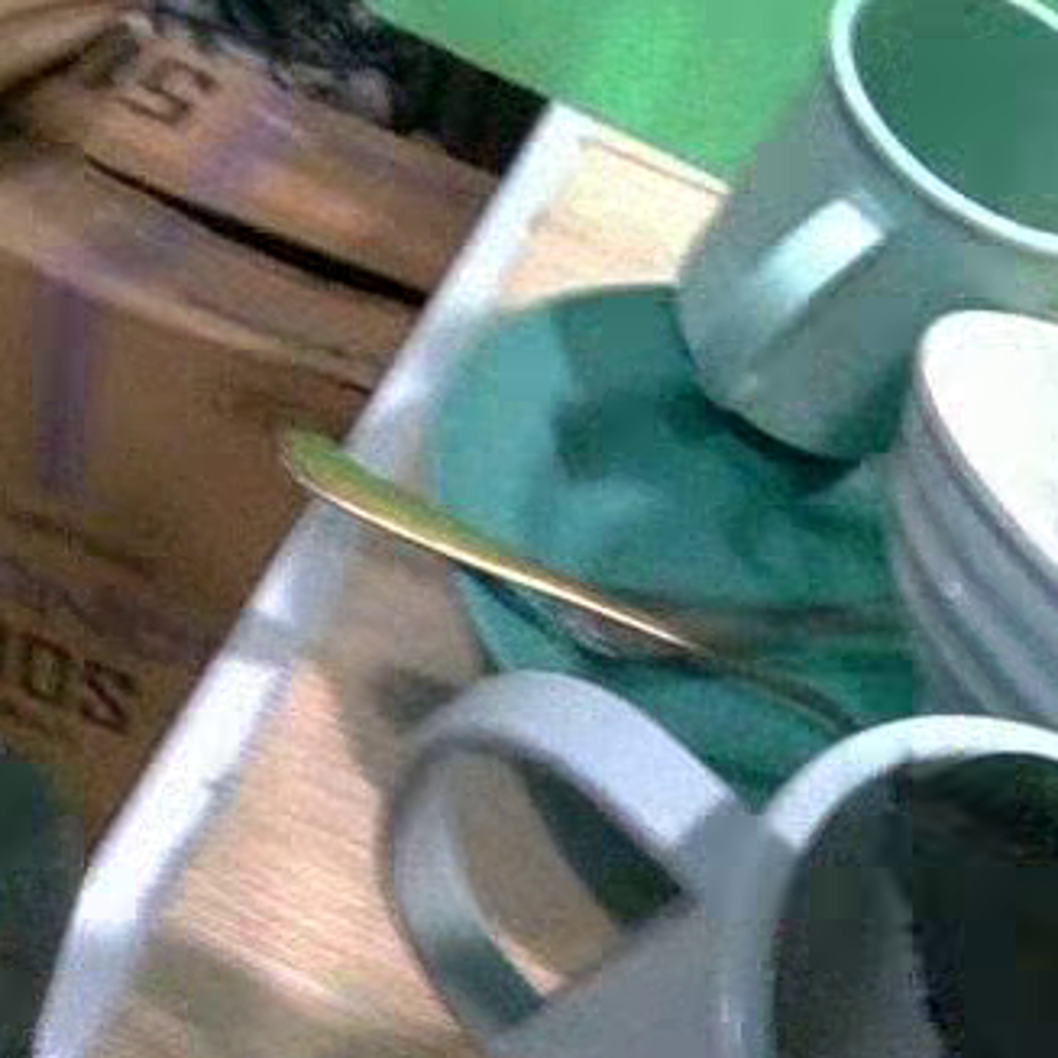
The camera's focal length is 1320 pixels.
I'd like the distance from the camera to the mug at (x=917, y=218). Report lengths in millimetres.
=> Approximately 253 millimetres.
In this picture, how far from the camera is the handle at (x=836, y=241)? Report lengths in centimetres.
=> I'd estimate 25.0 centimetres.
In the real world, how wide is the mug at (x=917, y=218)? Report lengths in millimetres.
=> It's about 67 millimetres across.
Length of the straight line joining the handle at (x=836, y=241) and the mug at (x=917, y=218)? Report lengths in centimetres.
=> ~1.8 centimetres
